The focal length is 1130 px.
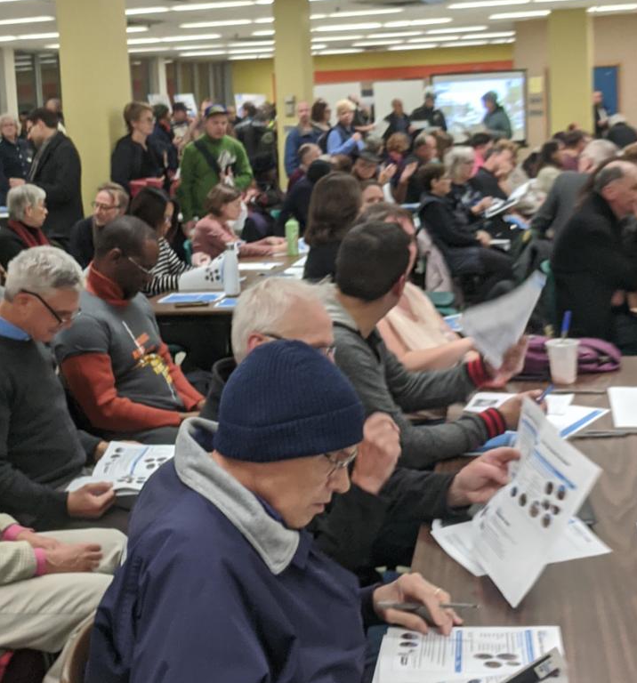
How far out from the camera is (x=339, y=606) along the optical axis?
1.56 metres

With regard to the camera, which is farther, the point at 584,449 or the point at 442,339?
the point at 442,339

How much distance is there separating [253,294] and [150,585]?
1.05 metres

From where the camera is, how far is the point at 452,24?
20606 mm

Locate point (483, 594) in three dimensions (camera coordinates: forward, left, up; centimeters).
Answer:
(185, -27, -42)

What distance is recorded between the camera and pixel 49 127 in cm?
908

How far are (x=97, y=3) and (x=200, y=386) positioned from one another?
5792 millimetres

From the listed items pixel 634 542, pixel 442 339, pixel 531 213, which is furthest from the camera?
pixel 531 213

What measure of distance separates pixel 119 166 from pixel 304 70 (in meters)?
6.30

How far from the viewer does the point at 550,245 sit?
556 cm

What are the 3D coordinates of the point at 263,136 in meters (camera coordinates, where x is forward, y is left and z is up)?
(12.60, 0.60, 2.26)

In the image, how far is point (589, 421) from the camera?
9.34 ft

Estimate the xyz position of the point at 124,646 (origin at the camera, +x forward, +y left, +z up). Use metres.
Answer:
(1.35, 0.23, -0.37)

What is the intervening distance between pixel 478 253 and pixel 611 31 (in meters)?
16.7

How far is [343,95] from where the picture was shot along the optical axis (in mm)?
20377

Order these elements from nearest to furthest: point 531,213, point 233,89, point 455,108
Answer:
point 531,213 → point 455,108 → point 233,89

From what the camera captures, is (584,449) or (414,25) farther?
(414,25)

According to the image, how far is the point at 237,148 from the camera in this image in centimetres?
928

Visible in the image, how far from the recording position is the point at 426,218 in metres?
6.33

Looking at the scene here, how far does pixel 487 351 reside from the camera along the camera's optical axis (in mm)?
2950

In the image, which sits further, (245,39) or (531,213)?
(245,39)

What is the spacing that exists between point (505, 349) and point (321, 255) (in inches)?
71.3

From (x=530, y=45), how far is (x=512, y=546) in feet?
68.8
